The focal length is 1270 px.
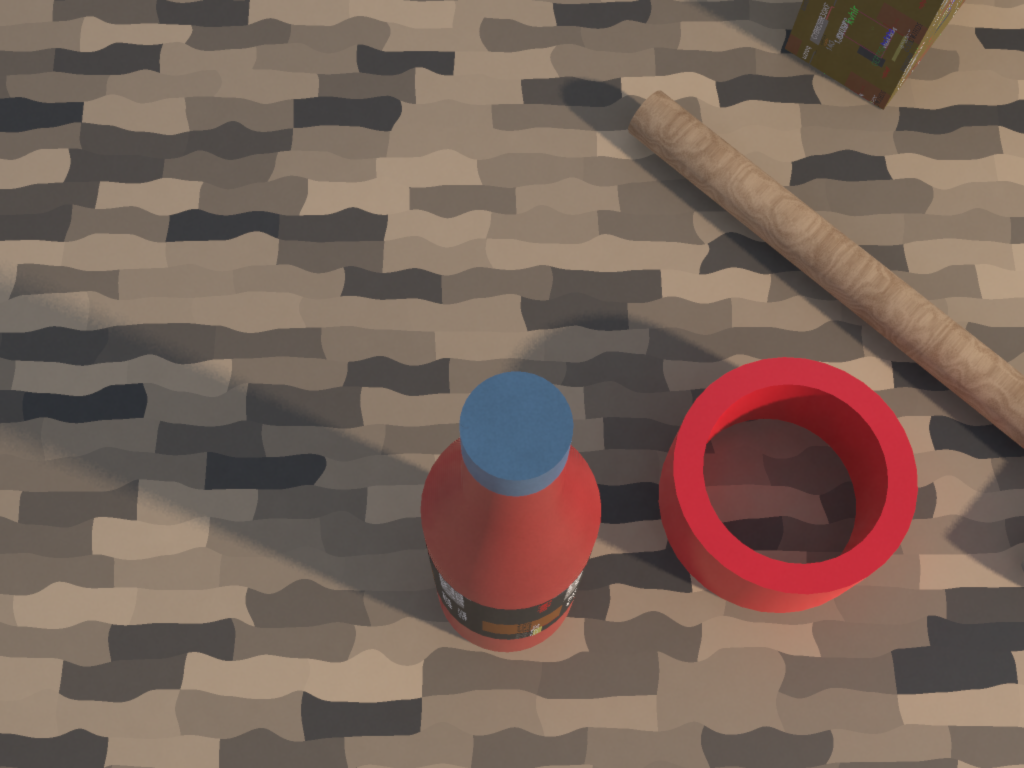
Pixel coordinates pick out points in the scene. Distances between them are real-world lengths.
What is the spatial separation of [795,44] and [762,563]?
0.903 ft

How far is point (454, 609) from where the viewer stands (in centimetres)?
48.3

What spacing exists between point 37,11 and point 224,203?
14.8 cm

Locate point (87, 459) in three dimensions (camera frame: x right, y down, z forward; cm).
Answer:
(-18.9, 3.4, 56.7)

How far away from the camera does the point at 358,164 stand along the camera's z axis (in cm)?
61.7

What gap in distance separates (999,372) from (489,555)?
284mm

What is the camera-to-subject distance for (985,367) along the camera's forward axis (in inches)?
22.08

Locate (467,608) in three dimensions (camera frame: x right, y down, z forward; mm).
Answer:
(-16, 80, 455)

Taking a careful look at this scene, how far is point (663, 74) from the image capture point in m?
0.636

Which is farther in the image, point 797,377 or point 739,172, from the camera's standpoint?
point 739,172

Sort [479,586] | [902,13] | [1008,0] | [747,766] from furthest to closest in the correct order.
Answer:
[1008,0]
[902,13]
[747,766]
[479,586]

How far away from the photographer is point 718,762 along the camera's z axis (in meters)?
0.529

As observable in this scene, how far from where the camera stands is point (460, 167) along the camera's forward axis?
2.026ft

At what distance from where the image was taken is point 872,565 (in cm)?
50.8

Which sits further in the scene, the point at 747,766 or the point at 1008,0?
the point at 1008,0

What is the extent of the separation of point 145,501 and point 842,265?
0.330 m

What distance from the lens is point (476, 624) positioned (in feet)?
1.583

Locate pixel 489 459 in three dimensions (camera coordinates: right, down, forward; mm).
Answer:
(-6, 20, 330)

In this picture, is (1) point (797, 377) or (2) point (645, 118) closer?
(1) point (797, 377)

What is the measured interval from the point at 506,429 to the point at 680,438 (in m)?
0.204

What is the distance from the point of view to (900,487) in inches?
20.43

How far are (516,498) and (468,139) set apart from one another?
31.4cm

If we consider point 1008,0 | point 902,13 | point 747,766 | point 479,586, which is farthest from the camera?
point 1008,0
